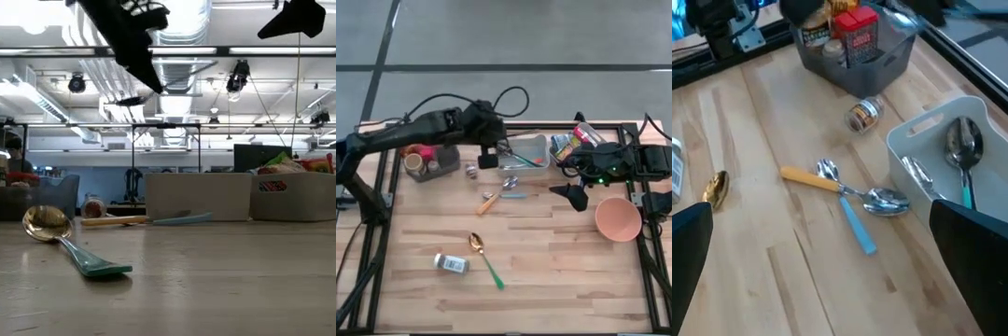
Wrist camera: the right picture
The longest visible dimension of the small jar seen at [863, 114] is 2.5 inches.
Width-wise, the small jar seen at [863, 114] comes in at 1.6 inches.
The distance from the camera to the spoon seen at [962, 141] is 15.3 inches.
